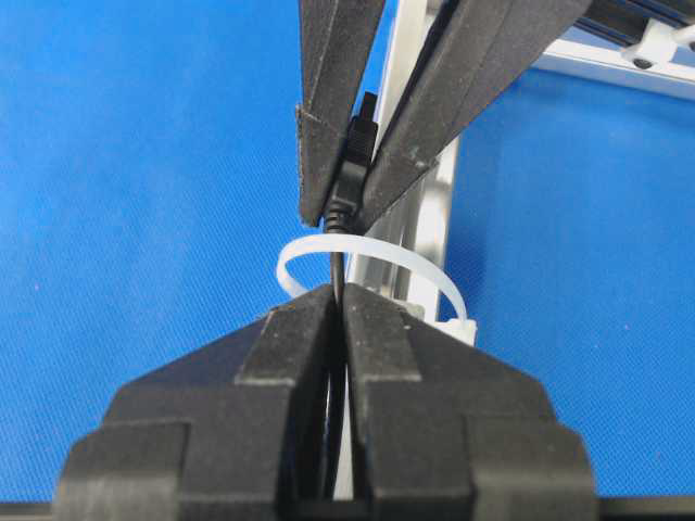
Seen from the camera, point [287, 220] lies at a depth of 0.25 meters.
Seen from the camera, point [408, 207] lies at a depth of 0.23 meters.
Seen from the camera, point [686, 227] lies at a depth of 0.27 meters.
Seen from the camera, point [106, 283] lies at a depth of 0.23 meters.
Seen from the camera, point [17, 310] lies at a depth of 0.23 meters.
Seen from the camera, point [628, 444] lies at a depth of 0.23 meters.
